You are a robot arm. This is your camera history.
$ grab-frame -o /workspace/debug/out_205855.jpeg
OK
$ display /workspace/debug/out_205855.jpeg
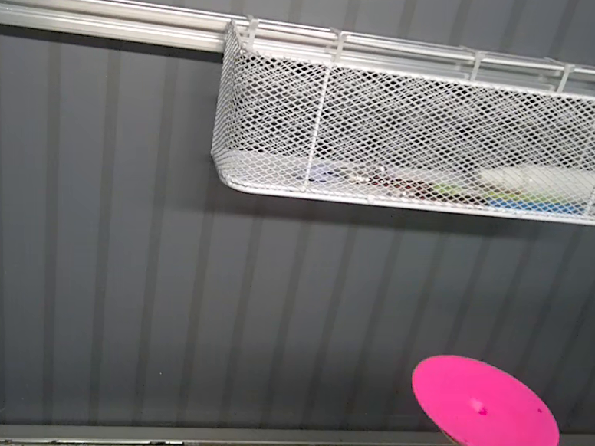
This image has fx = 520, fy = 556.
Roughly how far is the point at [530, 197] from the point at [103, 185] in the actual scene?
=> 41.7 centimeters
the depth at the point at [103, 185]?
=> 51.5 centimeters
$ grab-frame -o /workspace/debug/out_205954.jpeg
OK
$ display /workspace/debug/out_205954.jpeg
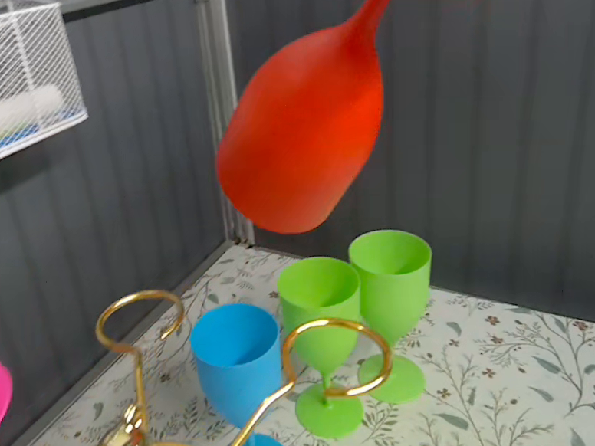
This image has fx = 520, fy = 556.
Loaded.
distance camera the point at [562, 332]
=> 71.7 centimeters
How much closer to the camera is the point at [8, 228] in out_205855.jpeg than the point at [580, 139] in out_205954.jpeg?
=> 19.7 centimeters
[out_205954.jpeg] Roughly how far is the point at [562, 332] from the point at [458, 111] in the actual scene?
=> 28.6 centimeters
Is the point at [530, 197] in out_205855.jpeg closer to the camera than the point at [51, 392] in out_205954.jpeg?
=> yes
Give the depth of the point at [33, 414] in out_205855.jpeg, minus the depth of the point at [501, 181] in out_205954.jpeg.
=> -15.2 centimeters
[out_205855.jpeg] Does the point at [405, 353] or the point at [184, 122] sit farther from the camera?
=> the point at [405, 353]
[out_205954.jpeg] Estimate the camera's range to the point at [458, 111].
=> 74.6 centimeters
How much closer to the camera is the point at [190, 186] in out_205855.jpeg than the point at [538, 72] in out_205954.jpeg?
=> 14.1 centimeters
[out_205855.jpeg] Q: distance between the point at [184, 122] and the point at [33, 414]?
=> 40.1 centimeters
